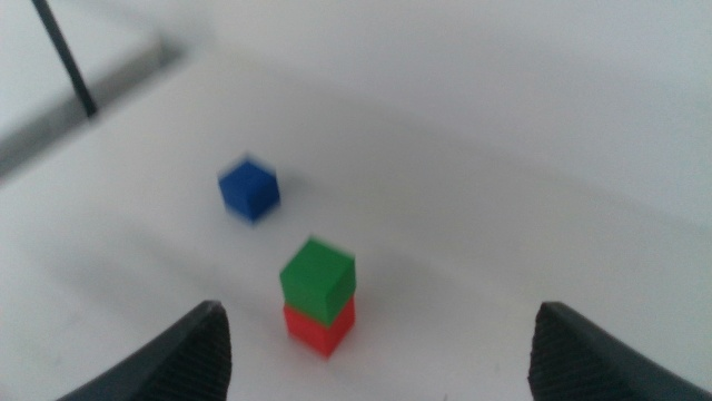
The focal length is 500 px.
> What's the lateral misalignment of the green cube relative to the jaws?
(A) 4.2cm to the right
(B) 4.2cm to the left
B
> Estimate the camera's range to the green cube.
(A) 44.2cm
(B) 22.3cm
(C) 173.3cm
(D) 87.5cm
A
